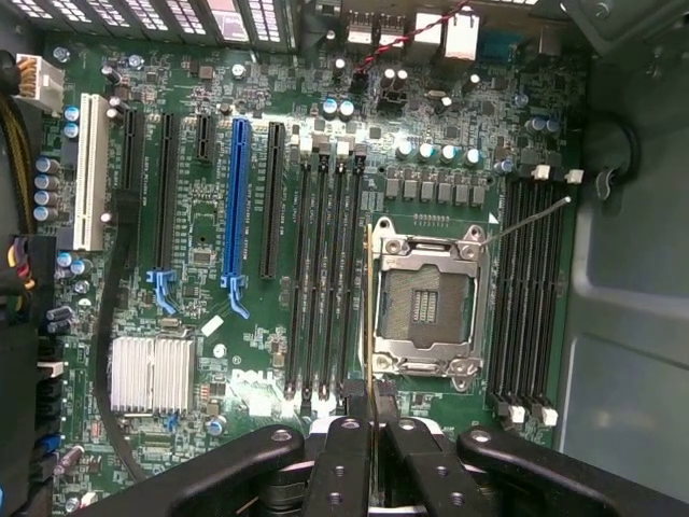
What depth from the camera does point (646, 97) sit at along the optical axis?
21.4 centimetres

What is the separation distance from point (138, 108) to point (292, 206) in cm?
10.6

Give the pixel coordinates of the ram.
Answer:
(369, 312)

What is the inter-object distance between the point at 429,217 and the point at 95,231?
0.19 meters

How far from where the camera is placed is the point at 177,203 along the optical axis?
24.9 centimetres

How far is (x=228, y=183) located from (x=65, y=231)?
0.325 feet

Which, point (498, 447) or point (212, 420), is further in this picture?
point (212, 420)

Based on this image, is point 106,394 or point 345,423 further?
point 106,394

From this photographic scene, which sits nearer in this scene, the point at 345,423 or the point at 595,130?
the point at 345,423

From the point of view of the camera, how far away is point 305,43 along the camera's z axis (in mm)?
248

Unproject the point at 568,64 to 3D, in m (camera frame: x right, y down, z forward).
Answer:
(0.139, -0.123, 0.259)

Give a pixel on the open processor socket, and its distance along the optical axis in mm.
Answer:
[422, 301], 257 mm

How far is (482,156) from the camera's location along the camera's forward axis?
0.26 meters

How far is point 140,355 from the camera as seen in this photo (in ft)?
0.79

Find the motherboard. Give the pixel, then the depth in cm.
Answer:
(204, 226), 25.0 cm

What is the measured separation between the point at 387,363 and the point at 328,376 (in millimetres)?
36

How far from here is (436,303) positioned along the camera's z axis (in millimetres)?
258

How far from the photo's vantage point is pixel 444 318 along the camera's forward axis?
258 mm

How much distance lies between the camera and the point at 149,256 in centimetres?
24.9

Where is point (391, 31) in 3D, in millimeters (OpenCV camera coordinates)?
(27, -130, 236)
